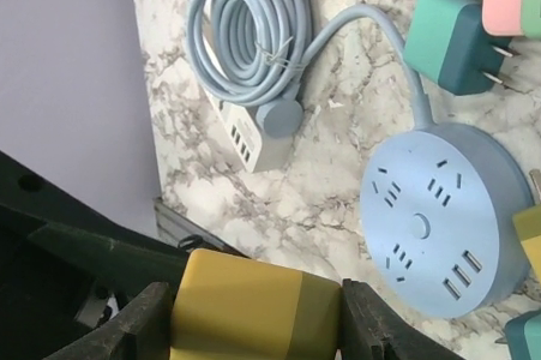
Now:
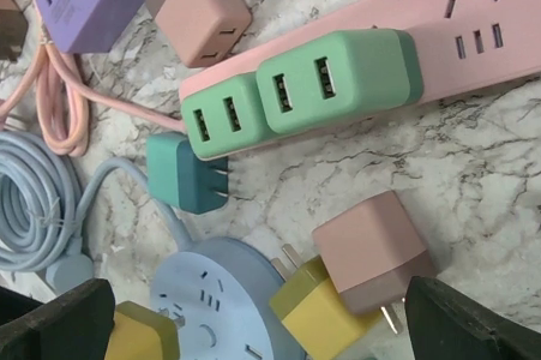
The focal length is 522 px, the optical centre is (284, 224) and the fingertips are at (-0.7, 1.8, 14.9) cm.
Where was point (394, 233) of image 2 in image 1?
out of view
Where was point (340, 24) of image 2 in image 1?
out of view
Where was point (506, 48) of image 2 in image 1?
out of view
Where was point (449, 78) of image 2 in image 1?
out of view
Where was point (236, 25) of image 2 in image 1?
out of view
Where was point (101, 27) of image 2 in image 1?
out of view
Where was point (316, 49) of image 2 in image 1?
out of view
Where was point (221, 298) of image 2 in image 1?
[454, 194]
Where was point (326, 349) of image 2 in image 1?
out of view
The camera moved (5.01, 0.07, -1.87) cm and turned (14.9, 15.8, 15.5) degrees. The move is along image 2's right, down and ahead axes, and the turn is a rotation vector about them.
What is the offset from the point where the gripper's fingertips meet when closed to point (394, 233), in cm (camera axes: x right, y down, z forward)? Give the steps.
In image 1: out of view, so can't triangulate
Depth by eye ≈ 22.4 cm
Right of the camera = (x - centre x) · depth / focal length = (394 - 284) · 22.4 / 522 = 4.7 cm
Down from the camera = (y - centre y) · depth / focal length = (233 - 224) · 22.4 / 522 = 0.4 cm
From the fingertips = (right, down, depth) - fingertips = (4.7, 0.4, 22.4) - (-0.7, 1.8, 14.9) = (5.4, -1.4, 7.5) cm
Would closing now pinch that exact spot? no
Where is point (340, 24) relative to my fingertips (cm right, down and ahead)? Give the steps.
In image 1: out of view, so can't triangulate
Depth by eye ≈ 20.4 cm
Right of the camera = (x - centre x) · depth / focal length = (340 - 284) · 20.4 / 522 = 2.2 cm
Down from the camera = (y - centre y) · depth / focal length = (24 - 224) · 20.4 / 522 = -7.8 cm
From the fingertips = (right, down, depth) - fingertips = (2.2, -7.8, 20.4) - (-0.7, 1.8, 14.9) = (2.9, -9.6, 5.5) cm
Would closing now pinch that exact spot? no
